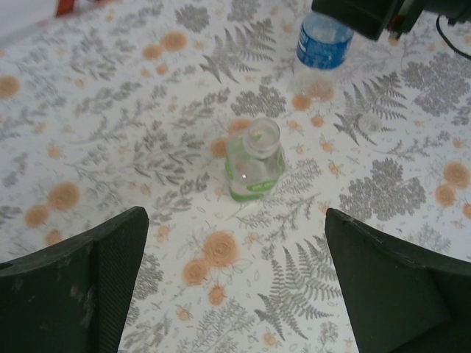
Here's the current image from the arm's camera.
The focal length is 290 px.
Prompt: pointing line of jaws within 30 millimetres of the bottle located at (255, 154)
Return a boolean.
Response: false

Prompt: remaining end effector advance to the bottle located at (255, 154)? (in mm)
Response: 105

